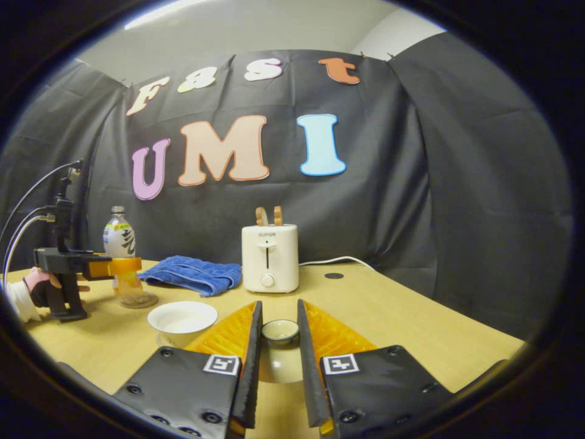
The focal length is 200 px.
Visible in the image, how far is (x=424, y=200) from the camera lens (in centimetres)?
65.1

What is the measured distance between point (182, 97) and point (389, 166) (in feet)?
3.66

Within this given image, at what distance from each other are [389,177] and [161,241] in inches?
41.15

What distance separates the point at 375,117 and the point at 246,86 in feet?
2.10

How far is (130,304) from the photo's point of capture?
25.0 cm

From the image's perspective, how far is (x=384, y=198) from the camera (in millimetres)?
700

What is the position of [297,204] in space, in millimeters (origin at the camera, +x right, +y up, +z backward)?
(18, 65, -750)

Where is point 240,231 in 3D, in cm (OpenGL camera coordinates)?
(-20.7, -5.6, -75.9)

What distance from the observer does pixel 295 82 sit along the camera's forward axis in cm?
73.7

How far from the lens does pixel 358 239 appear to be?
0.71 meters

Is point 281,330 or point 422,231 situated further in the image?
point 422,231

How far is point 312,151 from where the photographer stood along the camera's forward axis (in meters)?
0.73

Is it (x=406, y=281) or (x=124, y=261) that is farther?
(x=406, y=281)

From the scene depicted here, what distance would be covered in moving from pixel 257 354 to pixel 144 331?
0.27 metres

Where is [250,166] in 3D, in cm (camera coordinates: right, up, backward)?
(-16.7, 24.3, -74.2)

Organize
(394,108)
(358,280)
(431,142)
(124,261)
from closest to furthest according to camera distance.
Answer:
(124,261), (358,280), (431,142), (394,108)

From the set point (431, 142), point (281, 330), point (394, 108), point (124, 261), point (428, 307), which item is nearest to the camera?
point (281, 330)

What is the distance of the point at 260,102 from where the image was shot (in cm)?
73.6

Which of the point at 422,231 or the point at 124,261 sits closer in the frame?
the point at 124,261

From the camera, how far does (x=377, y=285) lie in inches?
17.57

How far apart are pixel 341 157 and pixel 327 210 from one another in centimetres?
25.0

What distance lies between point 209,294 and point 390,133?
2.960 feet

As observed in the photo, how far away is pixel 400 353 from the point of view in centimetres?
5.7
